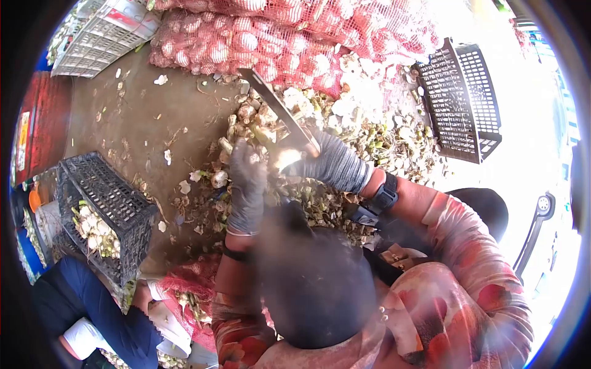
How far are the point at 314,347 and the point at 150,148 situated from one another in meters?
0.677

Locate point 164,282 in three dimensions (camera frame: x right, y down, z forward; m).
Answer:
(-0.449, 0.322, 0.464)

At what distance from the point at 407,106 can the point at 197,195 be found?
2.539ft

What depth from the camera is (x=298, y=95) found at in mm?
438

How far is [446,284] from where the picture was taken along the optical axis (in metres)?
0.141

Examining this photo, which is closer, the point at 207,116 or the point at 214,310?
the point at 214,310

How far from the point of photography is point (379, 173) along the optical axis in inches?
10.83

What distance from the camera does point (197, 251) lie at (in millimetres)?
586

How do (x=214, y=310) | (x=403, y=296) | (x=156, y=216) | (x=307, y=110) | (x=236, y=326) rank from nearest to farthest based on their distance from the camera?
(x=403, y=296) → (x=236, y=326) → (x=214, y=310) → (x=307, y=110) → (x=156, y=216)

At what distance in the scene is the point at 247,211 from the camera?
0.282 m

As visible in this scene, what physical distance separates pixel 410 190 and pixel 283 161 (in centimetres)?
20.1

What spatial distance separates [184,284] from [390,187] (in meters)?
0.638

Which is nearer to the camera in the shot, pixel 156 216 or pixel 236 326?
pixel 236 326

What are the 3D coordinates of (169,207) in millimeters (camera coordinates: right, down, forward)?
(-432, 66, 538)

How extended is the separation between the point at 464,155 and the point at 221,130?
0.809 m

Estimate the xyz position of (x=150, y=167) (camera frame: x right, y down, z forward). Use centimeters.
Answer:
(-49.2, -6.8, 49.7)

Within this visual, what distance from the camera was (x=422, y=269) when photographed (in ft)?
0.615

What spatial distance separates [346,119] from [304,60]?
206 mm

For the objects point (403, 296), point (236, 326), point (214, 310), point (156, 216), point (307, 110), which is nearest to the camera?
point (403, 296)

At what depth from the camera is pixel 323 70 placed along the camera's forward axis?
37.0 cm

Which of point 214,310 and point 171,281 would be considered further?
point 171,281

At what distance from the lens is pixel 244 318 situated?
0.272 metres

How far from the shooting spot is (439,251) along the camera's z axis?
0.235 m
